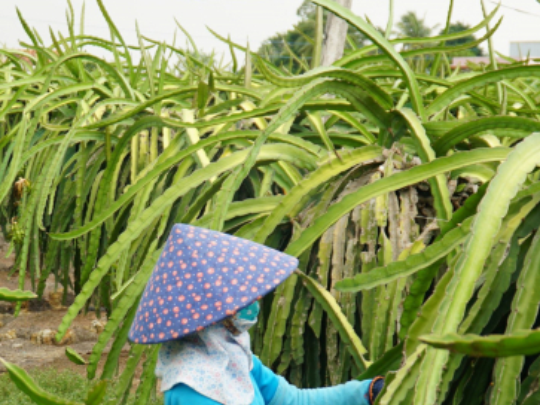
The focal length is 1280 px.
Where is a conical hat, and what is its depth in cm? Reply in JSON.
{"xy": [204, 283], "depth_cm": 289.2}
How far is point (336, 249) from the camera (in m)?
3.109
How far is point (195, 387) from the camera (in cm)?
290.5
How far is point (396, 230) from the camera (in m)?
3.030
